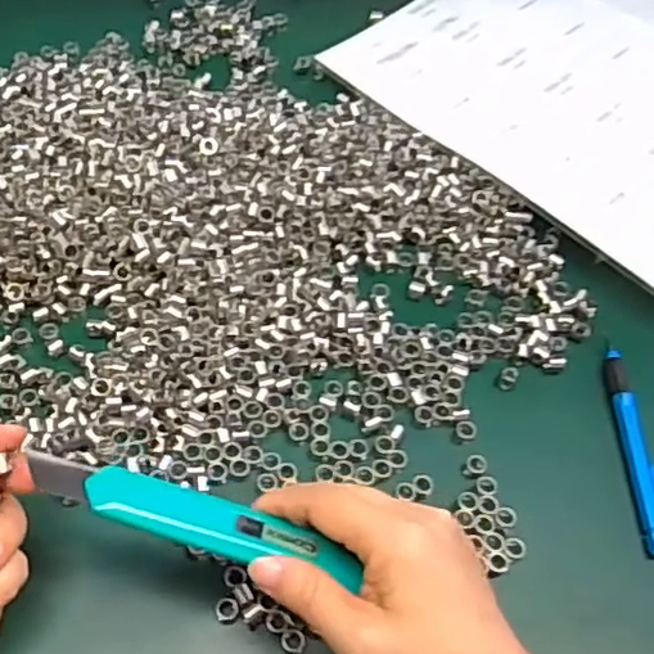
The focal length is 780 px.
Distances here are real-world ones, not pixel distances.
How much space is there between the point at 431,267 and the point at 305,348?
10.1 centimetres

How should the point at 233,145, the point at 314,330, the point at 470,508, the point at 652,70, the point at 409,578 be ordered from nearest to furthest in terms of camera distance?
the point at 409,578
the point at 470,508
the point at 314,330
the point at 233,145
the point at 652,70

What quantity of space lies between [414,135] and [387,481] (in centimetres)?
25.3

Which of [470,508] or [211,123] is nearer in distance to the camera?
[470,508]

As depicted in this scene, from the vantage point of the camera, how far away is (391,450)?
41.2 centimetres

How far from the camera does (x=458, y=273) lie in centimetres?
49.6

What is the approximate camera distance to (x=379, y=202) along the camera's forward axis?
0.51m

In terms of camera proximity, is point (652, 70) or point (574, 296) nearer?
point (574, 296)

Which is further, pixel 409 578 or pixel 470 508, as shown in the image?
pixel 470 508

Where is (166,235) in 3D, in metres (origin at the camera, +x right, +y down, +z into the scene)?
(-0.097, -0.053, 0.460)

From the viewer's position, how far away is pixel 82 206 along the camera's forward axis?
1.523ft

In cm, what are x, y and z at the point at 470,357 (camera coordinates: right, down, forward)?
(7.8, 1.9, 45.1)

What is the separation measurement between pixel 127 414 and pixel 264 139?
212mm

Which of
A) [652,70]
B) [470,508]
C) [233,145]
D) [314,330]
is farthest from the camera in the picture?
[652,70]

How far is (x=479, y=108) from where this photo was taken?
0.57 m

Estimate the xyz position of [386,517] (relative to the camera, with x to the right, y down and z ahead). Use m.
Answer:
(0.021, 0.073, 0.296)

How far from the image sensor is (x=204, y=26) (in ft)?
2.00

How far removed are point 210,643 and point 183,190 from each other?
26.6cm

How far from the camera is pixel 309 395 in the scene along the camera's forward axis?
428mm

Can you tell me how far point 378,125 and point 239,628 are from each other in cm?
34.1

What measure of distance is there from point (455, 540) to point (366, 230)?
242mm

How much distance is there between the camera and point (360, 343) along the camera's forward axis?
0.45m

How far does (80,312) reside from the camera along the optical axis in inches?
17.55
